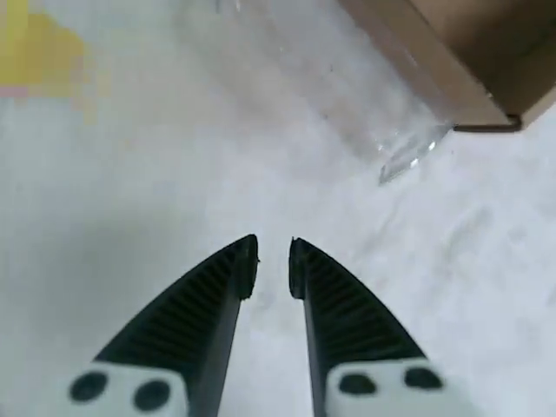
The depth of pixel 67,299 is 0.19 meters.
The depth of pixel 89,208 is 0.19 meters.
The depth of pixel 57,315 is 0.19 meters.
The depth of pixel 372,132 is 0.18 meters.
